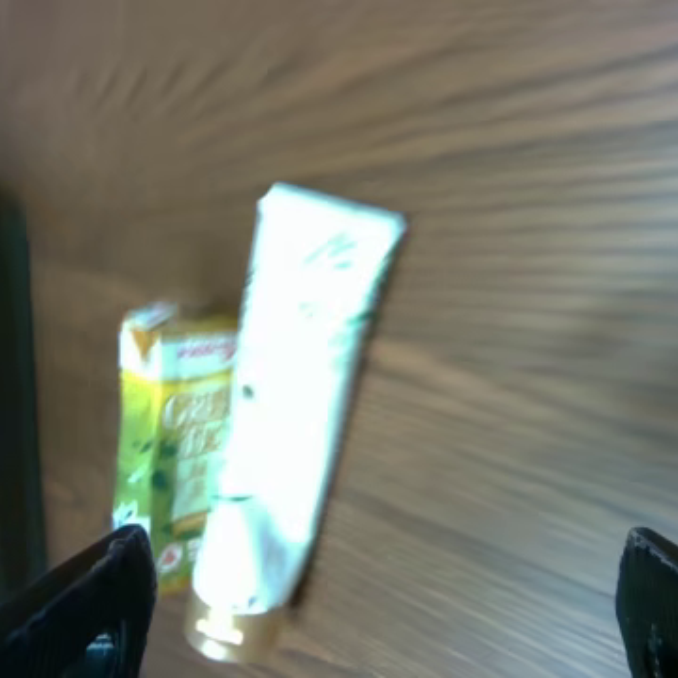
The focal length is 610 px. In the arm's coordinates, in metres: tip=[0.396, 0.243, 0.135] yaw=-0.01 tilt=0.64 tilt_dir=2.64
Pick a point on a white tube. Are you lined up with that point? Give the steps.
White tube: pixel (326, 238)
Spot straight below the gripper: (609, 390)
Gap right in the image: about -0.114 m
Gap up in the image: about 0.052 m
Image right, in the arm's axes = (cos(yaw), sin(yaw)) = (cos(-0.01), sin(-0.01)) = (1.000, -0.010)
Image up, in the arm's axes = (-sin(yaw), cos(yaw)) = (0.010, 1.000)
Move = gap right * image right + gap up * image up = -0.114 * (1.000, -0.010) + 0.052 * (0.010, 1.000) = (-0.113, 0.053) m
Goal = tip + move = (0.396, 0.243) + (-0.113, 0.053) = (0.283, 0.296) m
Distance to move = sqrt((-0.113)^2 + 0.053^2) = 0.125 m
Lined up (within 0.02 m)? 0.125 >= 0.02, so no
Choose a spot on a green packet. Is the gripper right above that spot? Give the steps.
Green packet: pixel (176, 349)
Spot straight below the gripper: (609, 390)
Gap right in the image: about -0.179 m
Gap up in the image: about 0.002 m
Image right, in the arm's axes = (cos(yaw), sin(yaw)) = (cos(-0.01), sin(-0.01)) = (1.000, -0.010)
Image up, in the arm's axes = (-sin(yaw), cos(yaw)) = (0.010, 1.000)
Move = gap right * image right + gap up * image up = -0.179 * (1.000, -0.010) + 0.002 * (0.010, 1.000) = (-0.179, 0.004) m
Goal = tip + move = (0.396, 0.243) + (-0.179, 0.004) = (0.217, 0.247) m
Distance to move = sqrt((-0.179)^2 + 0.004^2) = 0.179 m
Lined up (within 0.02 m)? 0.179 >= 0.02, so no
